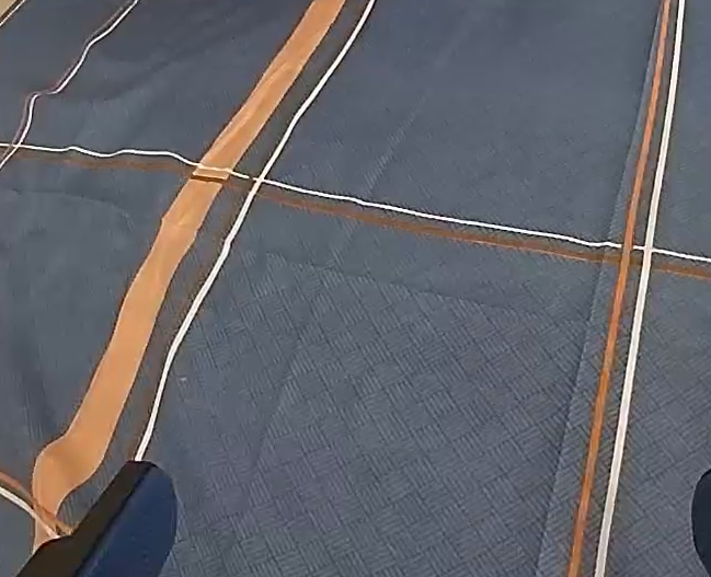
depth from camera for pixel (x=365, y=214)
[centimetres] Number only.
32.6
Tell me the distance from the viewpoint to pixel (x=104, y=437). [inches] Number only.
11.6
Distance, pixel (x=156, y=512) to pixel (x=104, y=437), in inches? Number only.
8.4
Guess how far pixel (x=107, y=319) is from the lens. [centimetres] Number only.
33.2
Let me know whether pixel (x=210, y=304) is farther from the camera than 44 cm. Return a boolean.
false
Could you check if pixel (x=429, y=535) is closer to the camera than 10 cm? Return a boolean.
false
